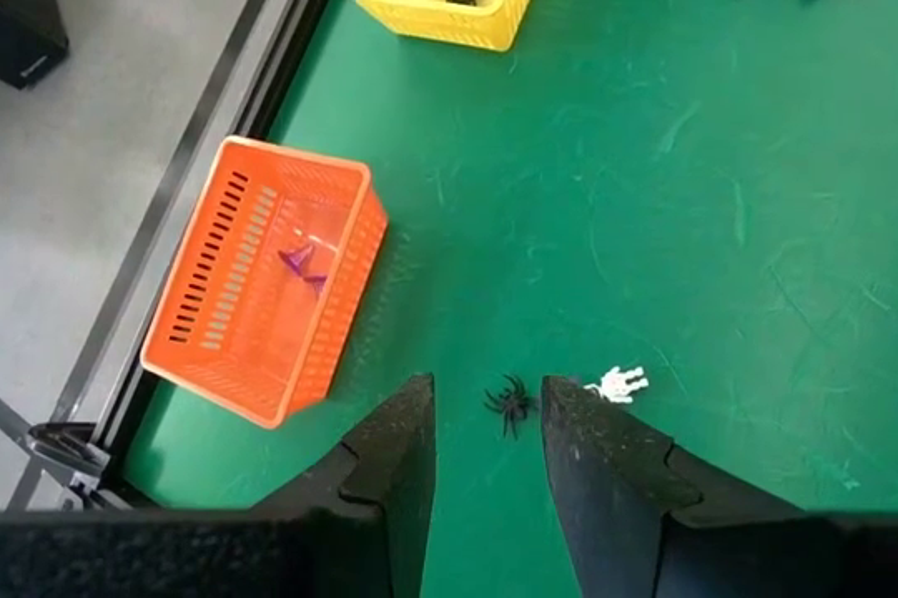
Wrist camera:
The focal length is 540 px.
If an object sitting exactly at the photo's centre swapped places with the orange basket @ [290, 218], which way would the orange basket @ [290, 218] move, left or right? right
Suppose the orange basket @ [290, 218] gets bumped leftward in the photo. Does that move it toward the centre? no
